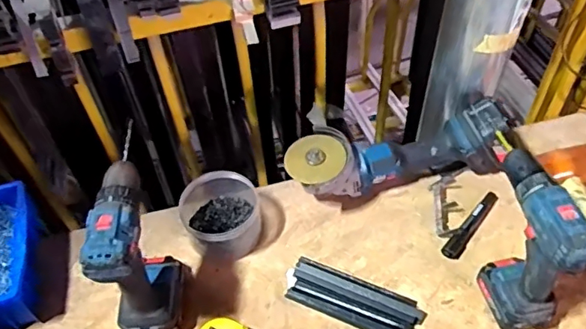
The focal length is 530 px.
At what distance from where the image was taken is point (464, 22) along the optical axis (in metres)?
0.761

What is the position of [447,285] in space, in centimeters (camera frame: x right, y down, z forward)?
(21.7, 17.0, 73.6)

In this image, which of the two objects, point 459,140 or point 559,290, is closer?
point 559,290

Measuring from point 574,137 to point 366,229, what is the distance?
40.5cm

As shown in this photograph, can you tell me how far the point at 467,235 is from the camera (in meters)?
0.775

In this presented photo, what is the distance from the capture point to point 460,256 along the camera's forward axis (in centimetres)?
76.4

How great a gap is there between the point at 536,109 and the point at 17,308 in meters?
1.171

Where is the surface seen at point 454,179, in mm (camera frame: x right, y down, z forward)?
(260, 25, 847)

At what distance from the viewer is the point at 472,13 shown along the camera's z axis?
748 millimetres

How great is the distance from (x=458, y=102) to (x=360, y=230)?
0.263 meters

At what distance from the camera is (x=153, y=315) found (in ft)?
2.185

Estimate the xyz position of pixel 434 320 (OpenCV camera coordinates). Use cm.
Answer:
(19.0, 21.0, 70.7)

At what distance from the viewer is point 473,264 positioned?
2.476ft

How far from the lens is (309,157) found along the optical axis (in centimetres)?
78.3

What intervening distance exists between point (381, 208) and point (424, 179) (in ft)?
0.309

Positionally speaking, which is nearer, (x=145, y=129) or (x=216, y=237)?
(x=216, y=237)

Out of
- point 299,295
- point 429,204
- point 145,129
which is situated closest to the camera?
point 299,295

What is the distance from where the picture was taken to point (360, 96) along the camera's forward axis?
209.4 cm

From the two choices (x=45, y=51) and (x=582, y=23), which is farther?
(x=582, y=23)

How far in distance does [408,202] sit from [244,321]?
0.311 meters

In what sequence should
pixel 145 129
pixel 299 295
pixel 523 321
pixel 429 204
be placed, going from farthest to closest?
1. pixel 145 129
2. pixel 429 204
3. pixel 299 295
4. pixel 523 321

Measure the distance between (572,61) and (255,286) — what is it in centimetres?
89.3

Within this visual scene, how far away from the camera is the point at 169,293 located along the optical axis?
26.99 inches
